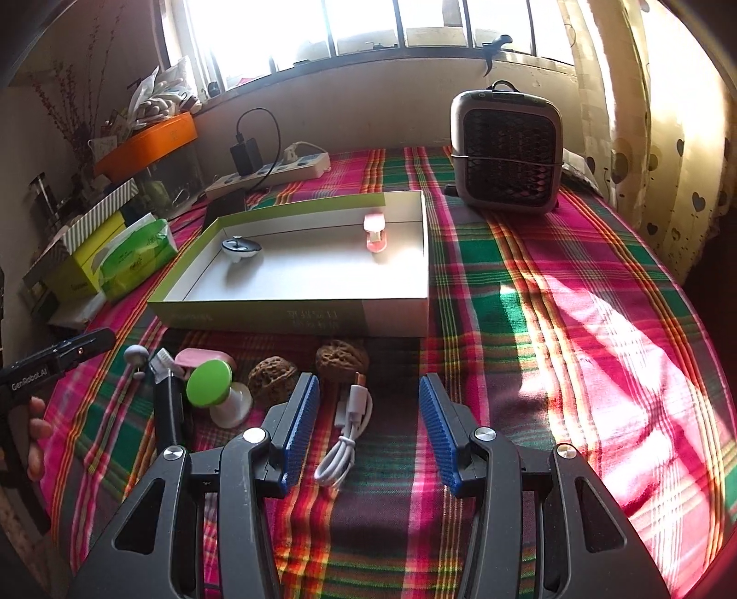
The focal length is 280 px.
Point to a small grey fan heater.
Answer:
(507, 152)

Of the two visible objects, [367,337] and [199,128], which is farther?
[199,128]

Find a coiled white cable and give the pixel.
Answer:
(346, 438)

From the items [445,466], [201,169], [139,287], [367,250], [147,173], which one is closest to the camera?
[445,466]

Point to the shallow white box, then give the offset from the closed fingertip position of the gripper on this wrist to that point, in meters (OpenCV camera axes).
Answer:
(323, 281), offset (-0.037, -0.060, 0.106)

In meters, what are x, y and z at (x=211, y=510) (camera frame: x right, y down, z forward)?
(-0.089, 0.116, 0.114)

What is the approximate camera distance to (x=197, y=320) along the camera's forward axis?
205 mm

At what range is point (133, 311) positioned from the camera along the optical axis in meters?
0.266

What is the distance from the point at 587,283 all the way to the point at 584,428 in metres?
0.132

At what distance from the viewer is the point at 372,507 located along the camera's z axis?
0.366 ft

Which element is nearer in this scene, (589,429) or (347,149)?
(589,429)

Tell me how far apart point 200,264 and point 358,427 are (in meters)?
0.254

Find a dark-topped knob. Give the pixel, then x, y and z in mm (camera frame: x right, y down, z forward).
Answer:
(241, 248), at (-128, -63, 265)

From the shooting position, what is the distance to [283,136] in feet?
1.751

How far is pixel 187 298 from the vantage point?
0.828 feet

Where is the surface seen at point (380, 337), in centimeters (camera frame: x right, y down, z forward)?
(0.9, 1.8, 18.5)

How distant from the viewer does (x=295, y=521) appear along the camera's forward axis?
0.109m

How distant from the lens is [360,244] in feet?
0.860

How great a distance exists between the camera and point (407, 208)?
0.266 metres

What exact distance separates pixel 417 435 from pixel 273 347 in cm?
11.5

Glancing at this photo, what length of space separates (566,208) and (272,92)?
0.602m

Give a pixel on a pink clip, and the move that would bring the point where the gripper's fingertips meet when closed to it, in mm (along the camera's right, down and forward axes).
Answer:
(376,233), offset (7, -100, 103)
